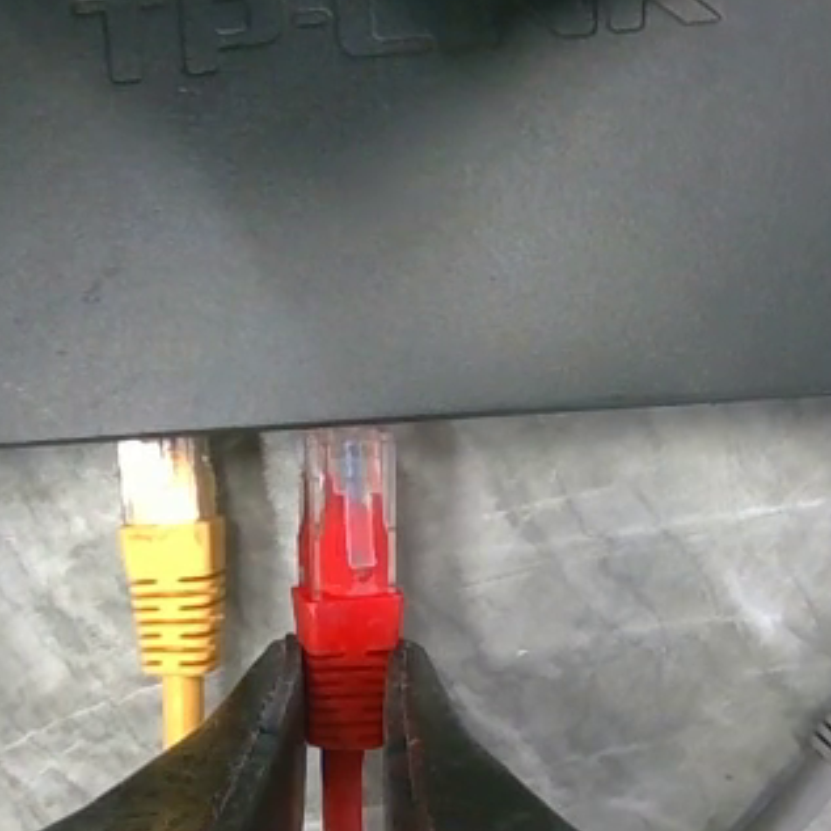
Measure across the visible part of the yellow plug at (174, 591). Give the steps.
Real span ~ 1.3 cm
Endpoints: (128, 593), (223, 590)
Apparent span = sqrt((223 - 128)**2 + (593 - 590)**2) = 95 px
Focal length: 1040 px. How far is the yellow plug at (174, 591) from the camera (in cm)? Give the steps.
Distance from the camera = focal length * real span / apparent span = 1040 * 1.3 / 95 = 14.2 cm
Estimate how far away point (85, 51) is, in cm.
12.7
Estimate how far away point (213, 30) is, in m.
0.125
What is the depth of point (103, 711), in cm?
16.6
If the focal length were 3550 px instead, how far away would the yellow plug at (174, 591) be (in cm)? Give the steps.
Distance from the camera = focal length * real span / apparent span = 3550 * 1.3 / 95 = 48.6 cm
